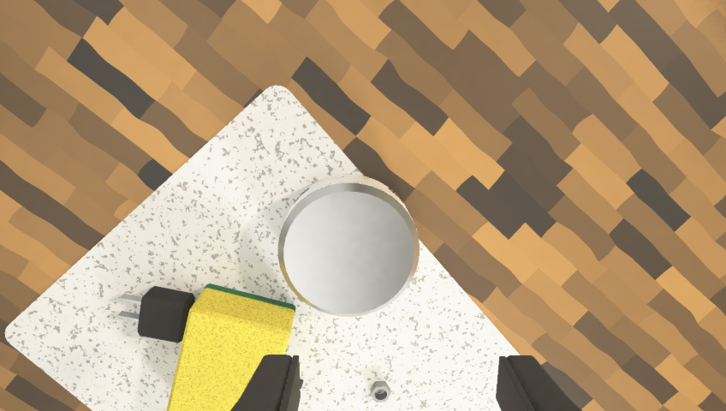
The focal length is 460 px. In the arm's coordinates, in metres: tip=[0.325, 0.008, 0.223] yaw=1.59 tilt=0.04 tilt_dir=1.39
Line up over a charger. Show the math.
Charger: pixel (161, 312)
Where the gripper would land: (367, 210)
Offset right in the picture ≈ -0.129 m
Offset up in the picture ≈ -0.070 m
Picture right, in the arm's axes = (cos(yaw), sin(yaw)) = (cos(1.59), sin(1.59)) = (-0.019, 1.000)
Picture up, in the arm's axes = (-sin(yaw), cos(yaw)) = (-1.000, -0.019)
Move = offset right · picture right + offset up · picture up = -0.129 · (-0.019, 1.000) + (-0.070) · (-1.000, -0.019) = (0.072, -0.128) m
Goal = tip + move = (0.325, 0.008) + (0.072, -0.128) = (0.397, -0.120) m
Distance to move = √(0.072² + (-0.128)²) = 0.147 m
Already lined up (within 0.02 m)? 0.147 ≥ 0.02, so no
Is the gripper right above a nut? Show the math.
Nut: pixel (383, 396)
Where the gripper would land: (367, 210)
Offset right in the picture ≈ 0.014 m
Offset up in the picture ≈ -0.148 m
Picture right, in the arm's axes = (cos(yaw), sin(yaw)) = (cos(1.59), sin(1.59)) = (-0.019, 1.000)
Picture up, in the arm's axes = (-sin(yaw), cos(yaw)) = (-1.000, -0.019)
Move = offset right · picture right + offset up · picture up = 0.014 · (-0.019, 1.000) + (-0.148) · (-1.000, -0.019) = (0.148, 0.017) m
Goal = tip + move = (0.325, 0.008) + (0.148, 0.017) = (0.473, 0.025) m
Distance to move = √(0.148² + 0.017²) = 0.149 m
Lined up (within 0.02 m)? 0.149 ≥ 0.02, so no
